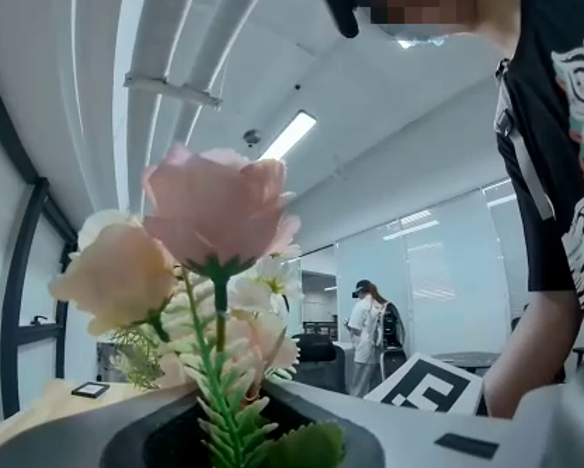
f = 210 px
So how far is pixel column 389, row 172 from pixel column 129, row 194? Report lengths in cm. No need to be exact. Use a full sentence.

Taking depth into account, pixel column 389, row 172 and pixel column 129, row 194 are 329 cm apart.

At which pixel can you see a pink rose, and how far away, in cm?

column 216, row 211, 8 cm

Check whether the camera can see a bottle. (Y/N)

N

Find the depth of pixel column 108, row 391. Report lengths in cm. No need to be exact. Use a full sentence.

The camera sees pixel column 108, row 391 at a depth of 51 cm.

